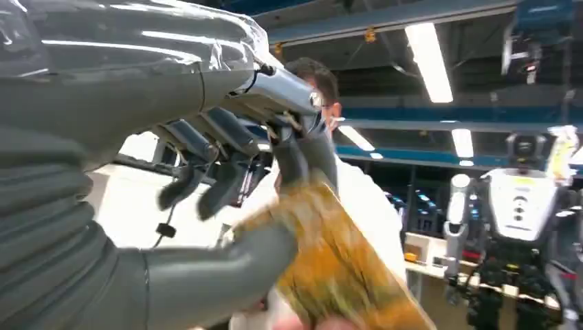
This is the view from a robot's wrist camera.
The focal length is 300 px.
Question: what is distance of the spot at (516, 315) to the camera
Answer in m. Roughly is fine. Leave out the unit.
Answer: 1.5

Question: What is the depth value of the spot at (550, 293)? Answer in m. Roughly is fine. Leave out the unit.
Answer: 1.4

Question: If I drew a straight line from the spot at (154, 188) to the spot at (516, 315), how long would it be? Answer in m. Roughly is fine. Leave out the unit.
Answer: 1.8

Question: Compare the depth of the spot at (154, 188) and the spot at (476, 313); which is closer to the camera?
Answer: spot at (154, 188)

Question: Judging from the image, how far is the spot at (557, 177) from the spot at (476, 313)? Answer in m. Roughly is fine. Leave out the unit.
Answer: 0.8

Question: Distance of the spot at (557, 177) from the lens? Answer in m. Roughly is fine. Leave out the unit.
Answer: 1.4

Question: Quick one: depth of the spot at (517, 316)? Answer in m. Roughly is fine. Leave out the unit.
Answer: 1.5

